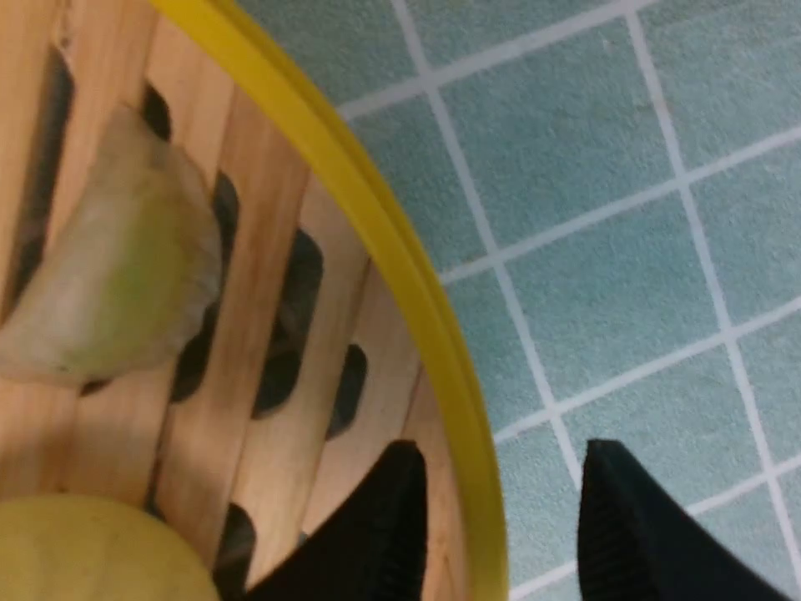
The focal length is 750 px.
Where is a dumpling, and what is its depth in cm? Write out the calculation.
Pixel: (111, 275)
Opposite edges: (65, 386), (190, 160)
Span in the image = √((190 − 65)² + (386 − 160)²) = 258 px
Real span ≈ 4.1 cm
Distance = focal length × real span / span in the image = 750 × 4.1 / 258 = 11.9 cm
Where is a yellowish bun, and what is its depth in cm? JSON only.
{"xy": [62, 551], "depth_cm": 11.0}
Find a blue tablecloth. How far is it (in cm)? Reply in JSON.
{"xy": [622, 293], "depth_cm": 17.5}
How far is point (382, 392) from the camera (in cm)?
14.1
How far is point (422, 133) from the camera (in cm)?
16.0
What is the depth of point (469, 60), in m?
0.16
